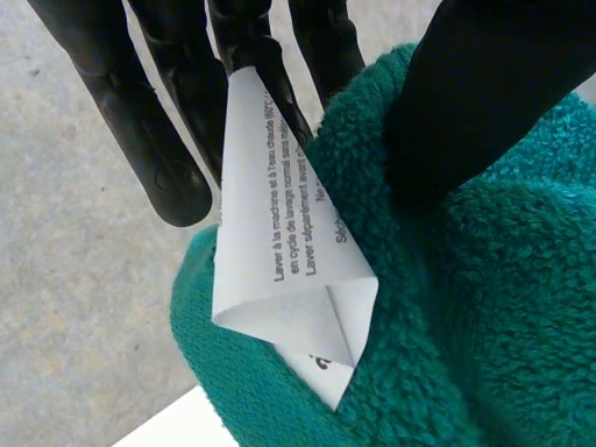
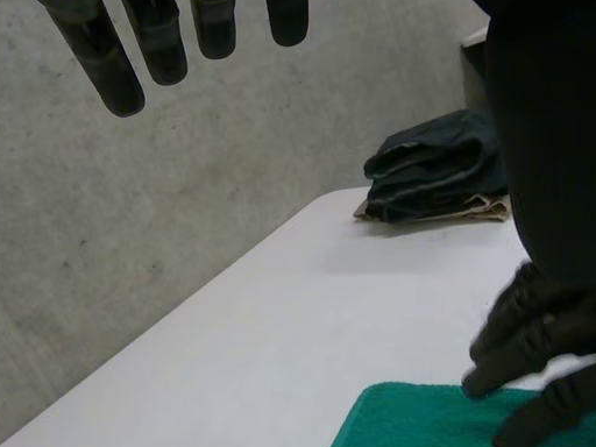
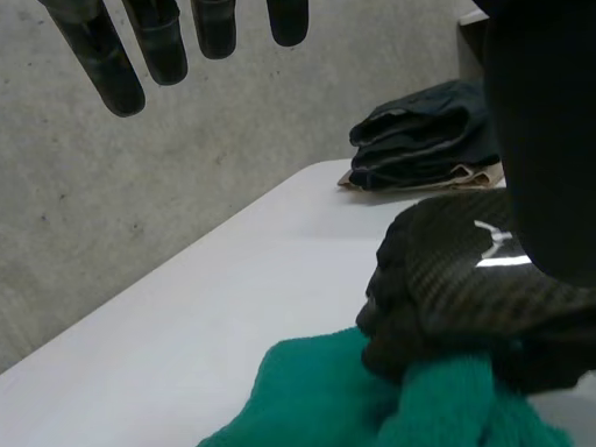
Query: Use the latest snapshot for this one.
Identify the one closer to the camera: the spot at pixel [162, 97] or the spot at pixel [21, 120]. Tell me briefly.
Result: The spot at pixel [21, 120] is nearer the lens.
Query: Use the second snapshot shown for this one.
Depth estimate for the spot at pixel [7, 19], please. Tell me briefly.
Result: 59.2 cm.
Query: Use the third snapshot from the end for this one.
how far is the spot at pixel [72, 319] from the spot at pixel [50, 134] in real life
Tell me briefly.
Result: I get 24.9 cm.
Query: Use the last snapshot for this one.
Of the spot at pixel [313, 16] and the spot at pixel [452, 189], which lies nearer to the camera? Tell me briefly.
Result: The spot at pixel [452, 189], it seems.
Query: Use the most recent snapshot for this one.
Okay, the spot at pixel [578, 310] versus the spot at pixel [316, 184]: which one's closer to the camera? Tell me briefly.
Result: The spot at pixel [578, 310] is closer to the camera.
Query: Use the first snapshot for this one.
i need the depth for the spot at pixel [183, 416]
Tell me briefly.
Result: About 62.4 cm from the camera.
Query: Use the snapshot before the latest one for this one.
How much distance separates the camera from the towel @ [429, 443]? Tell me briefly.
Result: 31.3 cm from the camera.
